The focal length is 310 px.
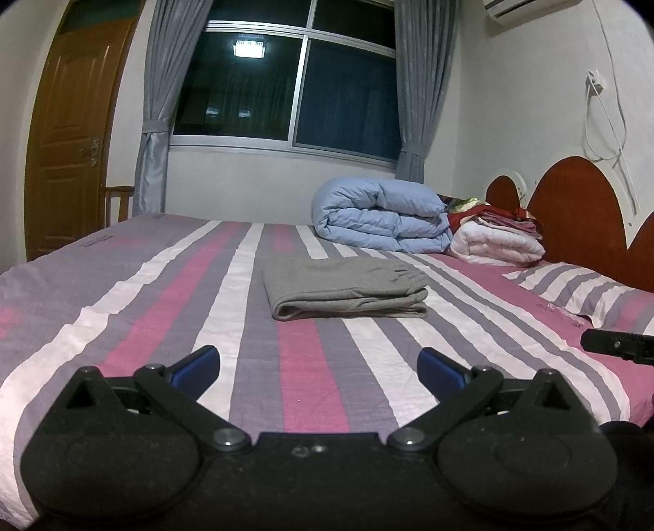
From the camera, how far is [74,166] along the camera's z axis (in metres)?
1.422

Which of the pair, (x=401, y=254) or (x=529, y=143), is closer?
(x=401, y=254)

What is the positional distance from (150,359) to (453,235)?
1156 mm

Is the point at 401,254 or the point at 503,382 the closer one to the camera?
the point at 503,382

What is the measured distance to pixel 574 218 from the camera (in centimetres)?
97.3

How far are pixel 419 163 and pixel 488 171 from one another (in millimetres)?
476

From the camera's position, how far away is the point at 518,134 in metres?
1.350

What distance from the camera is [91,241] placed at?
698 millimetres

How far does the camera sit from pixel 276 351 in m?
0.346

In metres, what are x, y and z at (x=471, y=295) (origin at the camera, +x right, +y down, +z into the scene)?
(0.371, 0.042, 0.676)

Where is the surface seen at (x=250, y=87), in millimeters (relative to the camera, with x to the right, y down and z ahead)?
(-462, -1267, 1686)

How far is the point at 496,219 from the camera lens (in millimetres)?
1102

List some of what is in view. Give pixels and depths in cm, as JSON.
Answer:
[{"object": "grey pants", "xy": [343, 290], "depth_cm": 45.9}]

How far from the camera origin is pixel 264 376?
29.1 cm

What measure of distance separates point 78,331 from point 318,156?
1835 millimetres

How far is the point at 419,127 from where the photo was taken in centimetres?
180.8

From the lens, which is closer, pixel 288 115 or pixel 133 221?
pixel 133 221

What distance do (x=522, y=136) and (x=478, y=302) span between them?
137.1 centimetres
